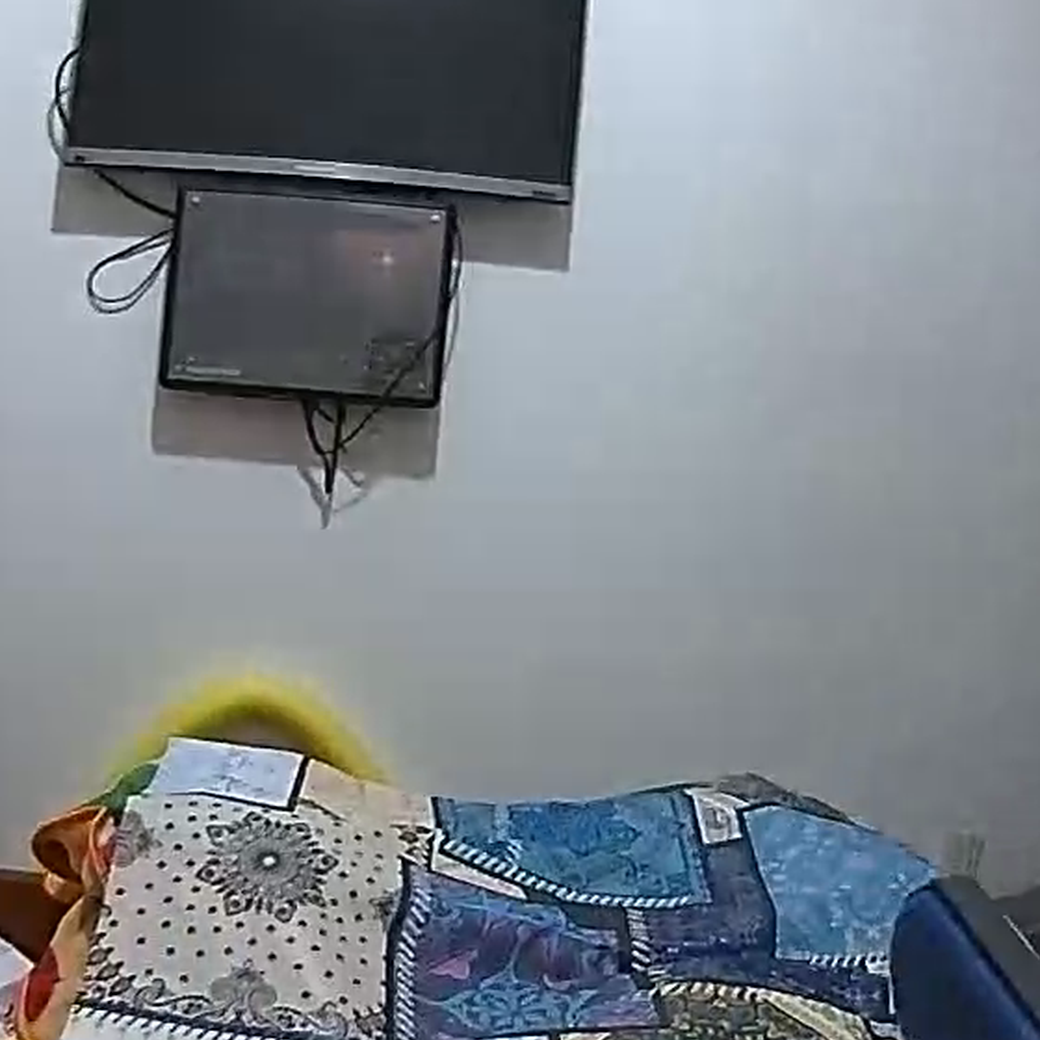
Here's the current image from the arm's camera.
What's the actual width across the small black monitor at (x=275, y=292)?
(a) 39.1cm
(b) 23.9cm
a
